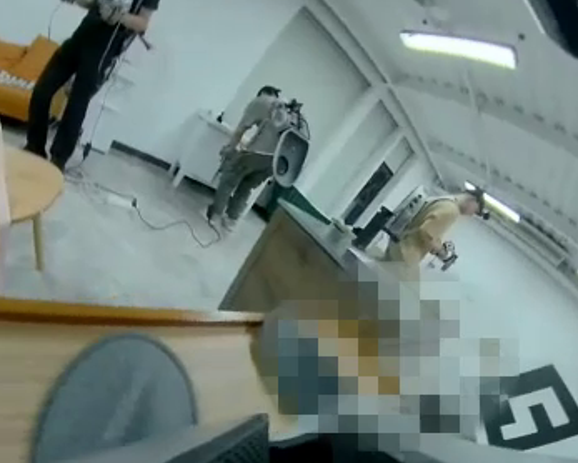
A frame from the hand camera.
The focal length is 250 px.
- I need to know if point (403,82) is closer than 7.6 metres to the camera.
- yep
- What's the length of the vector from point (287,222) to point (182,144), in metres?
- 2.670 metres
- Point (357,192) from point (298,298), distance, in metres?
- 4.190 metres
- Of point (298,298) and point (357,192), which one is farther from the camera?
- point (357,192)
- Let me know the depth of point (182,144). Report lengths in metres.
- 2.842 metres
